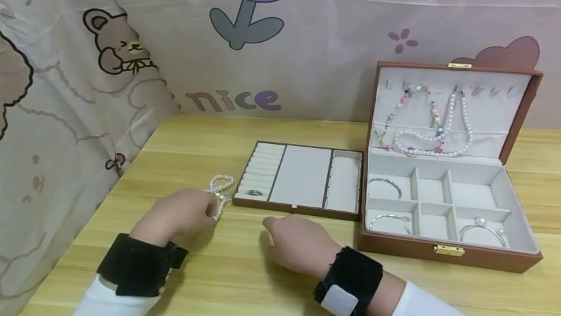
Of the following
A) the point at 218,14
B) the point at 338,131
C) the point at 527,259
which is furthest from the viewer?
the point at 338,131

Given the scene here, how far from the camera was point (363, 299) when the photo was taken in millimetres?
315

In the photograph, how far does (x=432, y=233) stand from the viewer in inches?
18.54

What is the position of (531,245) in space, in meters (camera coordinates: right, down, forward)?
(0.330, 0.129, 0.389)

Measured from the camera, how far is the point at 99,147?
0.548 metres

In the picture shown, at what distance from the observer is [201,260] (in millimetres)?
476

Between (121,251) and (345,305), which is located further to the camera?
(121,251)

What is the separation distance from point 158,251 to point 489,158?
0.518m

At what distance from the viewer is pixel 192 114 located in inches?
28.60

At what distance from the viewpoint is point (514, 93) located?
438 mm

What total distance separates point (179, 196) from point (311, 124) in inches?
13.89

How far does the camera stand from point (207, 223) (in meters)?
0.448

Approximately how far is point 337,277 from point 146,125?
534 millimetres

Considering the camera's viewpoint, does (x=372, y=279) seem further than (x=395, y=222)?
No

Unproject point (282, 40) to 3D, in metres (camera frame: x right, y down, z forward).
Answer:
(0.003, -0.222, 0.514)

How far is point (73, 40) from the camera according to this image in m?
0.480

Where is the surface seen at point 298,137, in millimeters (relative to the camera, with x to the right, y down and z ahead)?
(38, -47, 636)

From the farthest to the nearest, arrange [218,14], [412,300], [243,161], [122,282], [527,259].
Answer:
1. [243,161]
2. [218,14]
3. [527,259]
4. [122,282]
5. [412,300]

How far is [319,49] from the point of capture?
1.699ft

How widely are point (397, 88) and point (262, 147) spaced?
278 millimetres

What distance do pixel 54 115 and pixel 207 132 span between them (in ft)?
0.849

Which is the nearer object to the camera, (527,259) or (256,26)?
(527,259)

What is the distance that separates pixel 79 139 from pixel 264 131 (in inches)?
12.40
